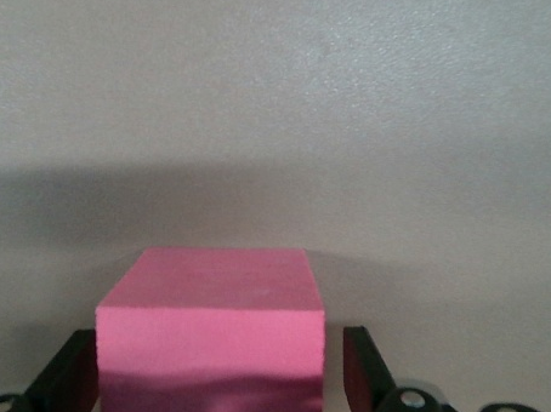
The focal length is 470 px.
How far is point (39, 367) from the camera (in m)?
0.179
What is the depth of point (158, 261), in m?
0.154
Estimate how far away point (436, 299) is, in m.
0.177
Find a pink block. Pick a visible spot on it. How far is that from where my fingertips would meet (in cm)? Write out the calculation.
Where the fingertips would meet: at (222, 338), depth ≈ 16.4 cm
Pink block: at (210, 335), depth ≈ 11.4 cm
Forward = object depth - fingertip depth = 11.4 - 16.4 = -5.0 cm
Right of the fingertips ≈ 0.1 cm
Down from the fingertips ≈ -1.9 cm
Straight-line distance = sqrt(forward^2 + right^2 + down^2) = sqrt((-5.0)^2 + 0.1^2 + (-1.9)^2) = 5.3 cm
